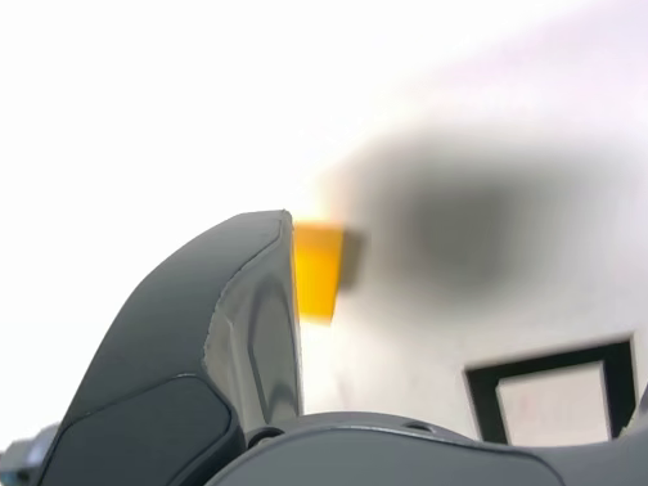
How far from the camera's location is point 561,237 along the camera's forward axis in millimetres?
282

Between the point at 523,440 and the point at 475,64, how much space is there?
24.6cm

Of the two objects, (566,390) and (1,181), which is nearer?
(1,181)

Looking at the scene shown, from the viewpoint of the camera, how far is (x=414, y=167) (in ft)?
0.89

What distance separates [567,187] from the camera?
0.888 feet

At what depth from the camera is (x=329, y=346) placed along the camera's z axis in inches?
12.77

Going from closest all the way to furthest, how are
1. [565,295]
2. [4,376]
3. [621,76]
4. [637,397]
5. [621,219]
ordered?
[621,76] < [621,219] < [565,295] < [637,397] < [4,376]

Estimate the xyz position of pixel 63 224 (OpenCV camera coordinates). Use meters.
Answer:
(-0.163, -0.012, 0.302)

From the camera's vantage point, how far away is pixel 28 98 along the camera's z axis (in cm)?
27.0

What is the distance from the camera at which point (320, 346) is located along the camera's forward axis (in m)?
0.33

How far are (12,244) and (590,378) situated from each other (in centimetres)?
37.7

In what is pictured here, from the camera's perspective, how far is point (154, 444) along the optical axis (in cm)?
6.3

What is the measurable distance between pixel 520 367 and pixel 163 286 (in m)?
0.28

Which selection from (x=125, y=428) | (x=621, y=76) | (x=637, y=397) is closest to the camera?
(x=125, y=428)

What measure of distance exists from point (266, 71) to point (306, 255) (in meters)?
0.10

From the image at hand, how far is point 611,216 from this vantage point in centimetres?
27.5

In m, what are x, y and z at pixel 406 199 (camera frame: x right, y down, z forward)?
(0.045, -0.023, 0.280)

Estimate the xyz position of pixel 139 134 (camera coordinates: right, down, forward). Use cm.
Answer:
(-10.3, -6.1, 27.5)

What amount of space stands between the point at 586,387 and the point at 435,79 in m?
0.21

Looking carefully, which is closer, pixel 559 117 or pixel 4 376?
pixel 559 117

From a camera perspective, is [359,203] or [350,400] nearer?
[359,203]

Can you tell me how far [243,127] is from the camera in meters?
0.27
